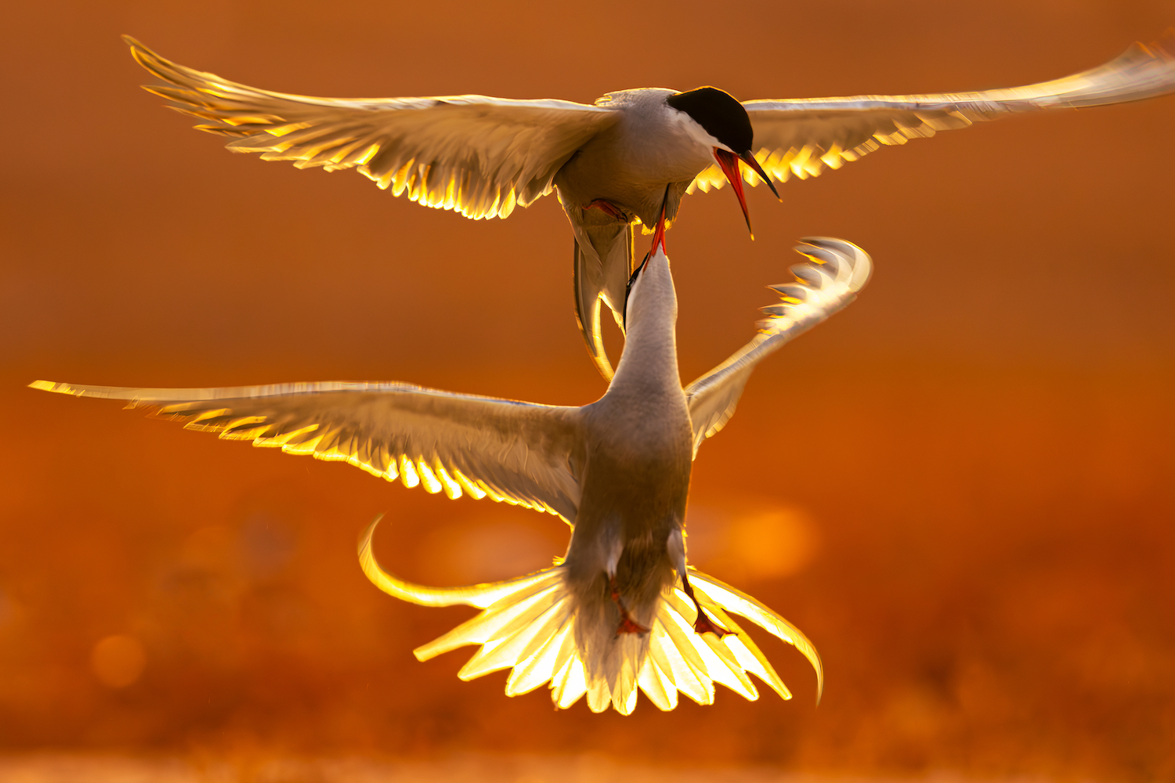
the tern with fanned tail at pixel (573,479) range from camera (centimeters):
89.0
